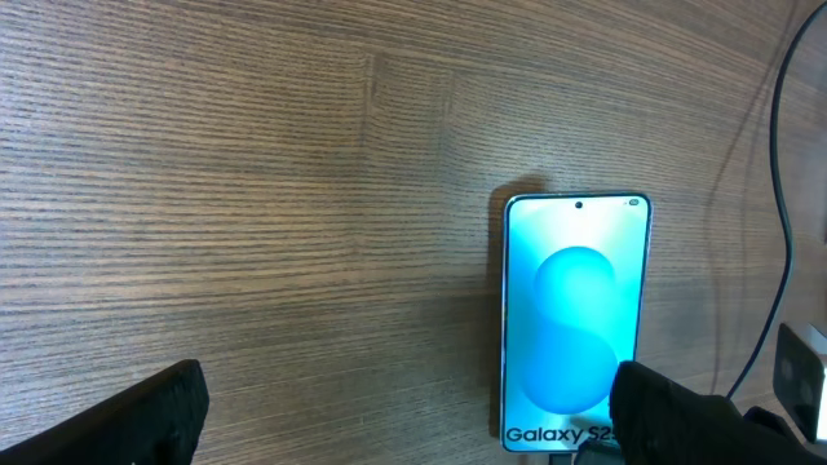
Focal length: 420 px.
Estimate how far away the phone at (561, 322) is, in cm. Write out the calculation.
Real span ≈ 6.2 cm
Opposite edges: (503, 321), (637, 324)
Span in pixels = sqrt((637 - 503)^2 + (324 - 321)^2) = 134 px
Depth = focal length * real span / span in pixels = 420 * 6.2 / 134 = 19.4 cm
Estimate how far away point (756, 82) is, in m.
0.285
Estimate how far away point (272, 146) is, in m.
0.153
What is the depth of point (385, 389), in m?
0.196
